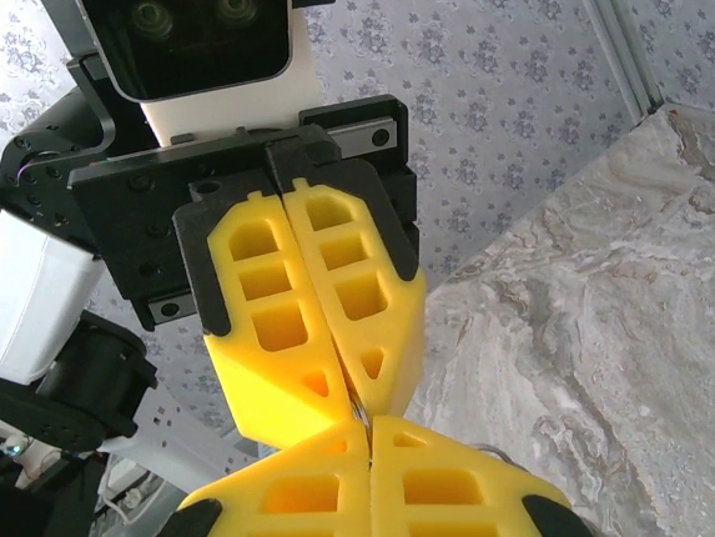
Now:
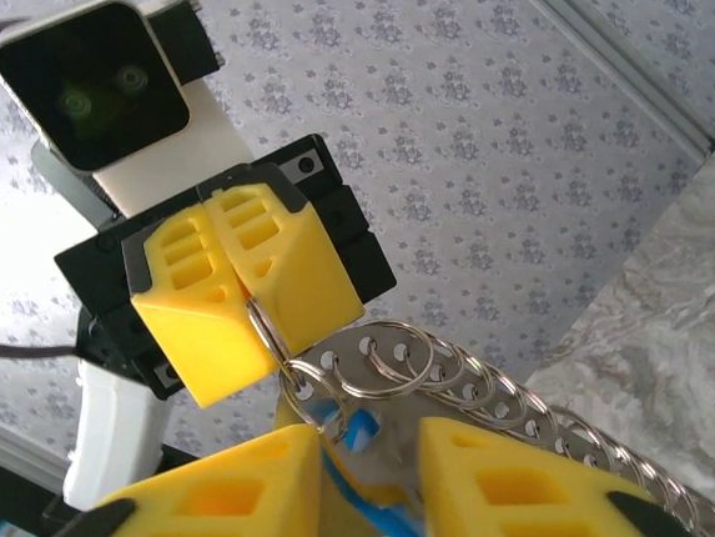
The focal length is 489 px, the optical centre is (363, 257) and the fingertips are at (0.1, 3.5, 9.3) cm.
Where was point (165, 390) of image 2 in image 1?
[154, 323]
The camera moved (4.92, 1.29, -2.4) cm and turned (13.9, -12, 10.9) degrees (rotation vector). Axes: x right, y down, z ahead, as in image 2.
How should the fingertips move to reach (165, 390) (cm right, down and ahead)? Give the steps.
Same point in image 1: (154, 323)
Lens distortion: small
Without the rotation = (154, 323) rotated by (-13.9, 12, -10.9) degrees = (283, 472)
Shift in x = 283 − 165 = 118 px
Pixels from centre = 283 − 363 = -80 px
Depth = (focal length × move right − pixels from centre × move ahead) / shift = (489 × 4.92 − (-80) × (-2.4)) / 118 = (2405.88 − 192) / 118 = 2213.88 / 118 = 18.8 cm
Right of the camera = (x − centre x) × depth / focal length = (165 − 363) × 18.8 / 489 = -7.6 cm
Down from the camera = (y − centre y) × depth / focal length = (390 − 257) × 18.8 / 489 = 5.1 cm
Offset = (right, down, depth) − fingertips = (-7.6, 5.1, 18.8) − (0.1, 3.5, 9.3) = (-7.7, 1.6, 9.5) cm
Between the fingers? no
